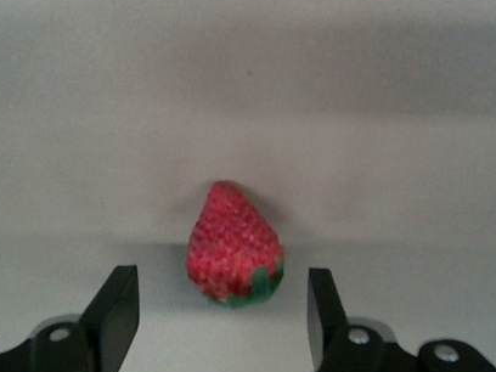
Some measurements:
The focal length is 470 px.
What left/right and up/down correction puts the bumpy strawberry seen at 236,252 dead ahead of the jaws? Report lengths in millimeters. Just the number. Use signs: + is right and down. 4, -21
